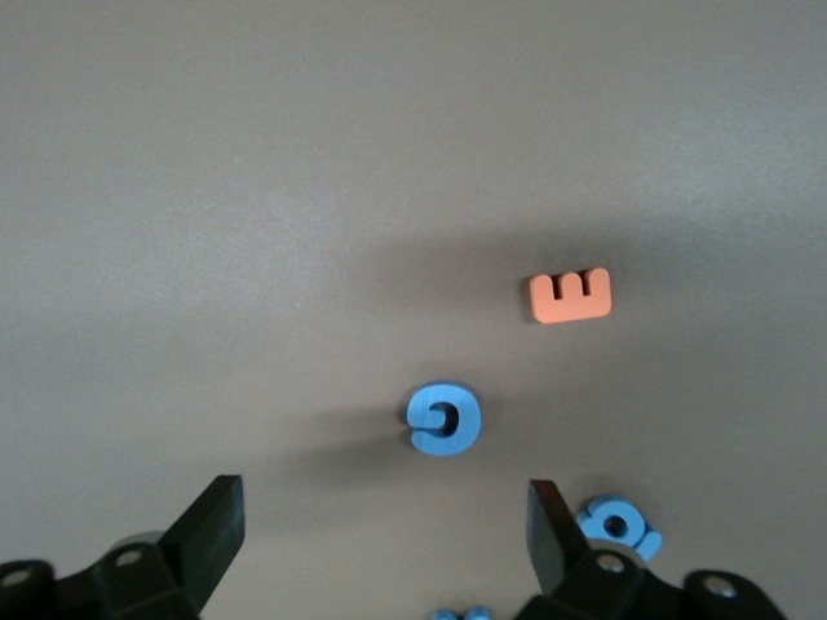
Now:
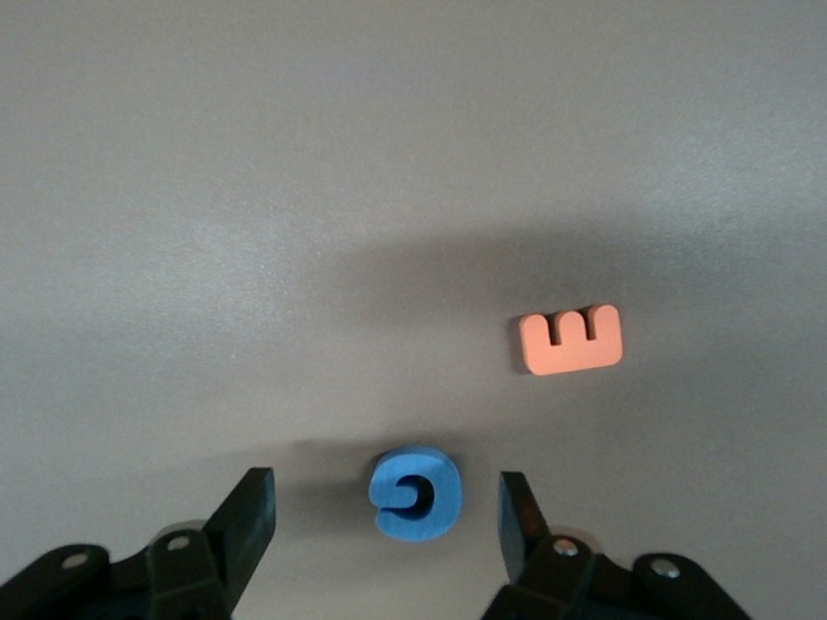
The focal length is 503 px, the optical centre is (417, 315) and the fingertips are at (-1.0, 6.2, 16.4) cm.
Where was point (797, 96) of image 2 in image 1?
[757, 102]
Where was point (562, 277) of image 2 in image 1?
[565, 245]
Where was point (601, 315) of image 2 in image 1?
[595, 276]
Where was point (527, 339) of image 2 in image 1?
[536, 295]
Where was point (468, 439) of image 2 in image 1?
[485, 375]
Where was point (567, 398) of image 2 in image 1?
[566, 343]
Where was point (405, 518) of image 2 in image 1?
[435, 436]
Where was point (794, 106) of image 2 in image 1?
[754, 110]
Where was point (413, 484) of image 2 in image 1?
[442, 409]
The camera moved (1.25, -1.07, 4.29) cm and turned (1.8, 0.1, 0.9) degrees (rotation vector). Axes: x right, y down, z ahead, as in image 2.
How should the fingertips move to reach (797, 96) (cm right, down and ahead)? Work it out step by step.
Match in image 1: (757, 102)
Lens distortion: small
With the camera's turn undone = (757, 102) rotated by (-1.8, -0.1, -0.9) degrees = (748, 115)
Parallax in x = 748 − 797 = -49 px
Pixels from centre = 748 − 417 = 331 px
Depth = (focal length × move right − pixels from centre × move ahead) / parallax = (503 × 1.25 − 331 × 4.29) / (-49) = (628.75 − 1419.99) / (-49) = -791.24 / (-49) = 16.1 cm
Right of the camera ≈ 12.3 cm
Down from the camera ≈ -7.1 cm
Offset = (right, down, depth) − fingertips = (12.3, -7.1, 16.1) − (-1.0, 6.2, 16.4) = (13.3, -13.3, -0.3) cm
Between the fingers? no
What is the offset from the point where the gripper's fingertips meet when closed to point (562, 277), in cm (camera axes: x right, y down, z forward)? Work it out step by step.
Match in image 1: (565, 245)
Lens distortion: small
With the camera's turn undone = (565, 245) rotated by (-1.8, -0.1, -0.9) degrees = (562, 259)
Parallax in y = 259 − 277 = -18 px
Pixels from centre = 259 − 315 = -56 px
Depth = (focal length × move down − pixels from centre × move ahead) / parallax = (503 × (-1.07) − (-56) × 4.29) / (-18) = (-538.21 − (-240.24)) / (-18) = -297.97 / (-18) = 16.6 cm
Right of the camera = (x − centre x) × depth / focal length = (562 − 417) × 16.6 / 503 = 4.8 cm
Down from the camera = (y − centre y) × depth / focal length = (277 − 315) × 16.6 / 503 = -1.3 cm
Offset = (right, down, depth) − fingertips = (4.8, -1.3, 16.6) − (-1.0, 6.2, 16.4) = (5.8, -7.5, 0.2) cm
Between the fingers? no
